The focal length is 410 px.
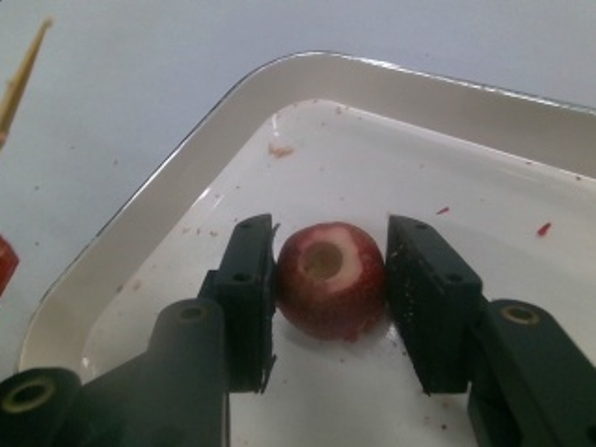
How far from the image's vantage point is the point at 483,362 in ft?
0.21

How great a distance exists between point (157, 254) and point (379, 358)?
0.08 meters

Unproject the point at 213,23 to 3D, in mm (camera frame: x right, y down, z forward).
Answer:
(-46, -110, 220)

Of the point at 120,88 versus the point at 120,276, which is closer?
the point at 120,276

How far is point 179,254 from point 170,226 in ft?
0.04

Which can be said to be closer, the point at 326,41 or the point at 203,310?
the point at 203,310

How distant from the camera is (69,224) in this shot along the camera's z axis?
169 millimetres

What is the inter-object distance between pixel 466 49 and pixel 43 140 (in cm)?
20.6

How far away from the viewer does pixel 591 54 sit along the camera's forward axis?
13.9cm

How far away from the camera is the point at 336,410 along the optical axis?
101 mm

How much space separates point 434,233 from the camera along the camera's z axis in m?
0.08

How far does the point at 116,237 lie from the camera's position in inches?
5.33

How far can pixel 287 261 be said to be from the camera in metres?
0.09

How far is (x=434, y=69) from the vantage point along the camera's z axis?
156 mm

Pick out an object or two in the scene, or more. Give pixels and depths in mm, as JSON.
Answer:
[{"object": "small red cored fruit", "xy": [330, 278], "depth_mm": 86}, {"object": "white rounded-corner metal tray", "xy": [496, 112], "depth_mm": 121}]

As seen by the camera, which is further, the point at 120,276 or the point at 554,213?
the point at 120,276

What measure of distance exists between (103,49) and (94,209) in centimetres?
12.7

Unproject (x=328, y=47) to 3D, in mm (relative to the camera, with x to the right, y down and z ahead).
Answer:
(14, -79, 181)
